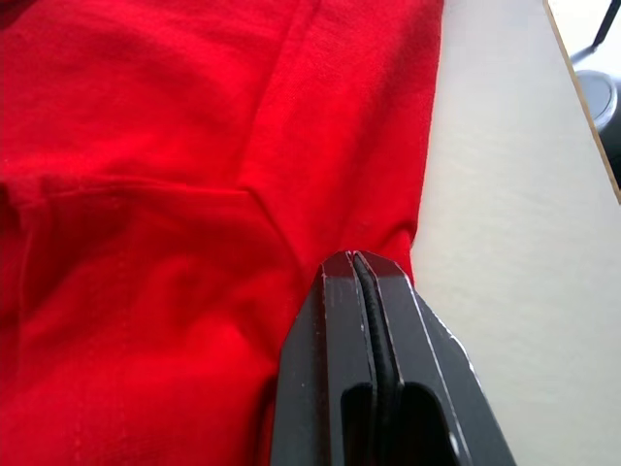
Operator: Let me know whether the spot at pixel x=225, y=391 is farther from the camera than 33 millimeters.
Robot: Yes
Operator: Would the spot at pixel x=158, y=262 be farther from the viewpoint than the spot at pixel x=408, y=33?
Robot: No
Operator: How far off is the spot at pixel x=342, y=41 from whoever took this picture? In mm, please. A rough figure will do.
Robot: Roughly 126 millimeters
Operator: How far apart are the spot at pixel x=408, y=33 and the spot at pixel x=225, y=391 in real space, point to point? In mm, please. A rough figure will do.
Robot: Roughly 127 millimeters
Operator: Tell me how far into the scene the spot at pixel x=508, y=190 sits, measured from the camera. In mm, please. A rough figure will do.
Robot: Roughly 121 millimeters
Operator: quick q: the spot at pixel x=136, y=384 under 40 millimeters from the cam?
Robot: No
